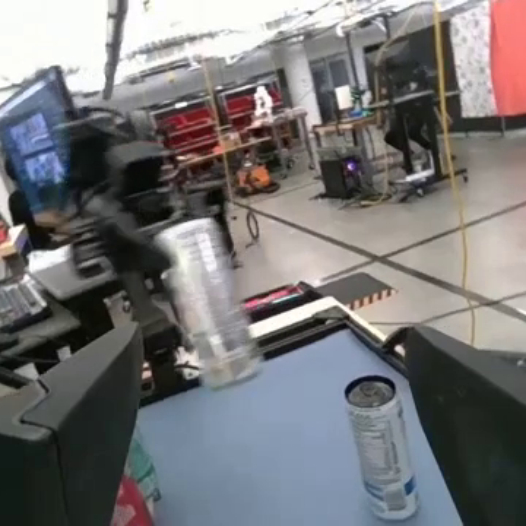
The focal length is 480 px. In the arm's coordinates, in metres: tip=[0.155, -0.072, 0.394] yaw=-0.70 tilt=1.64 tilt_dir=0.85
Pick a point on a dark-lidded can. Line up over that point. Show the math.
Dark-lidded can: at (374, 403)
Where the gripper would land: below the picture
Gap right in the picture ≈ 0.055 m
Gap up in the picture ≈ 0.324 m
Picture right, in the arm's axes = (cos(yaw), sin(yaw)) = (cos(-0.70), sin(-0.70)) = (0.765, -0.644)
Picture up, in the arm's axes = (-sin(yaw), cos(yaw)) = (0.644, 0.765)
Move = gap right · picture right + gap up · picture up = 0.055 · (0.765, -0.644) + 0.324 · (0.644, 0.765) = (0.251, 0.212) m
Goal = tip + move = (0.155, -0.072) + (0.251, 0.212) = (0.406, 0.140) m
Length of the move = √(0.251² + 0.212²) = 0.329 m
Already lined up (within 0.02 m)? 0.329 ≥ 0.02, so no
